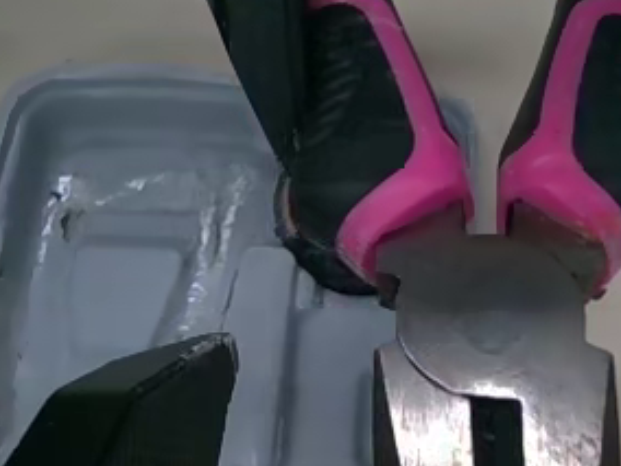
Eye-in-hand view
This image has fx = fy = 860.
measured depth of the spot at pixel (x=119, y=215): 22.7 cm
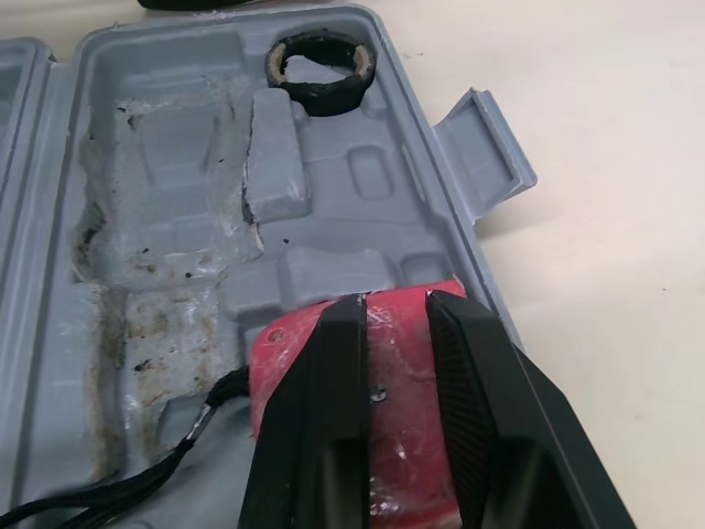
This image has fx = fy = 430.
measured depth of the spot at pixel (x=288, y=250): 13.8 cm
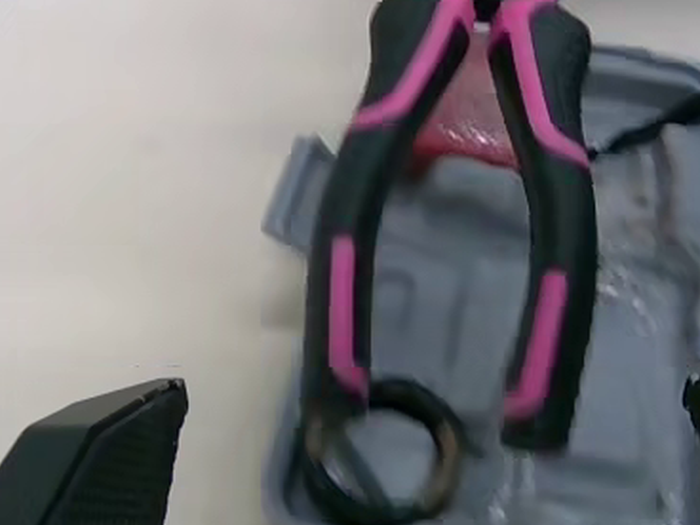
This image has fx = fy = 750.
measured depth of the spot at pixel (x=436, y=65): 16.2 cm
